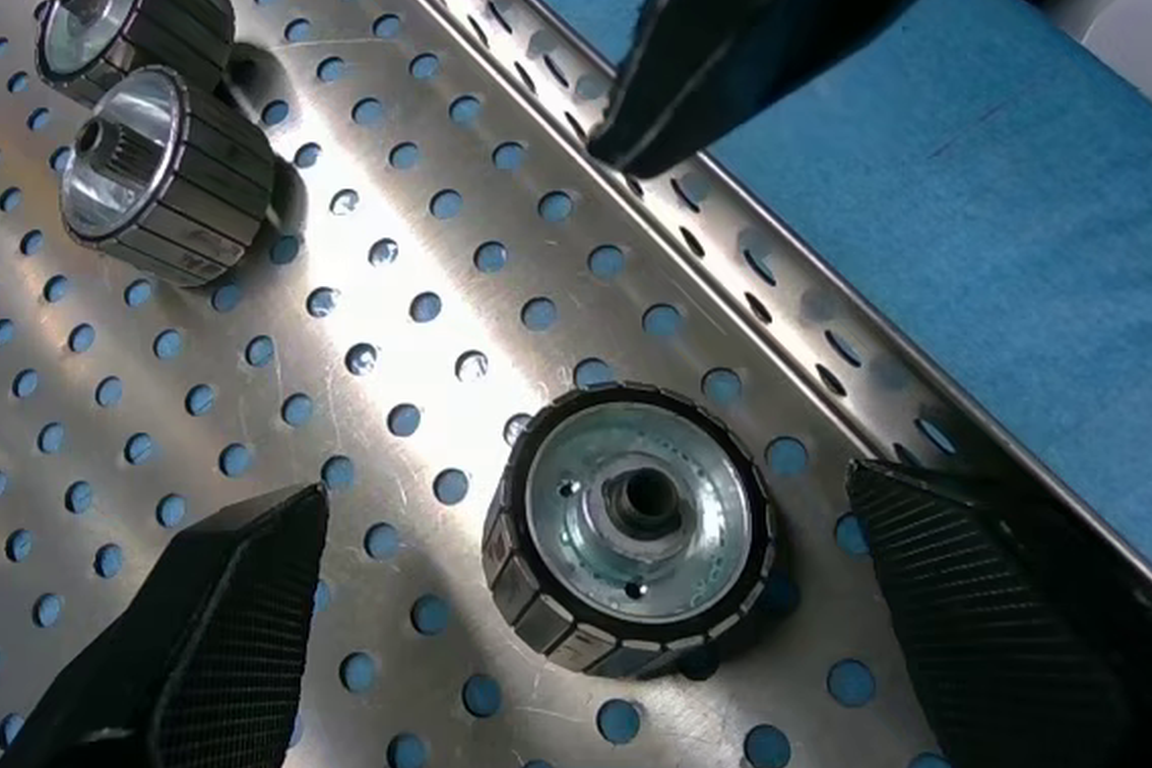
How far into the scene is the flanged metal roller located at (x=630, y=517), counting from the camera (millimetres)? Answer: The camera is 100 millimetres from the flanged metal roller located at (x=630, y=517).
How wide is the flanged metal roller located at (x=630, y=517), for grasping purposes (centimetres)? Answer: It's about 3 centimetres across.
